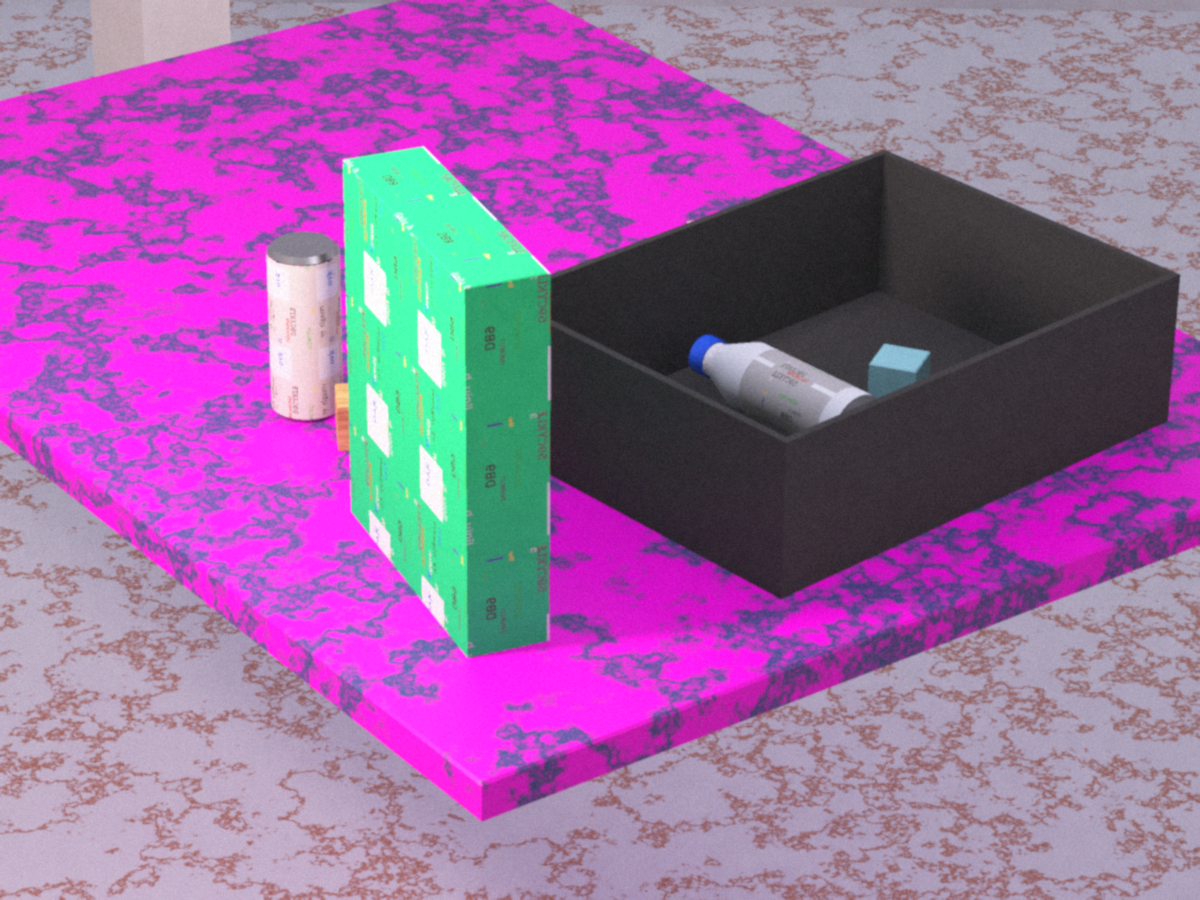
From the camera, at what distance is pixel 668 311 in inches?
116.20

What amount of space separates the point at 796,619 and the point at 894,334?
0.441m

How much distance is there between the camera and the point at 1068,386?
2.823 meters

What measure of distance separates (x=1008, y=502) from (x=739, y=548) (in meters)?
0.225

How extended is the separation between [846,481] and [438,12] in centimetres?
108.4

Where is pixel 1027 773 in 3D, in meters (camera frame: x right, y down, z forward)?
(0.416, 0.315, 3.852)

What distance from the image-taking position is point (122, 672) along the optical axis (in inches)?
157.68

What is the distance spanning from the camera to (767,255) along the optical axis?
3.005m

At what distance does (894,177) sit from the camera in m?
3.056

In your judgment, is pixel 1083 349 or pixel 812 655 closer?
pixel 812 655

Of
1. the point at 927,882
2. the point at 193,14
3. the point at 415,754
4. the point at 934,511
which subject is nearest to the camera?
the point at 415,754

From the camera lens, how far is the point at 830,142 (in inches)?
205.33

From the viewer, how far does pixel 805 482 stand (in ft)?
8.722

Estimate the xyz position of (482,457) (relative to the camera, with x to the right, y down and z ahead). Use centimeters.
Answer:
(-7.6, 0.5, 254.7)

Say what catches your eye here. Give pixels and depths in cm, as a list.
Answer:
- box (449, 398): 255.1 cm
- block (896, 369): 291.0 cm

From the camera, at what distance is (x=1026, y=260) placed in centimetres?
297.5

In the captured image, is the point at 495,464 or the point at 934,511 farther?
the point at 934,511

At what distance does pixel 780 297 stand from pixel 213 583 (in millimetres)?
556
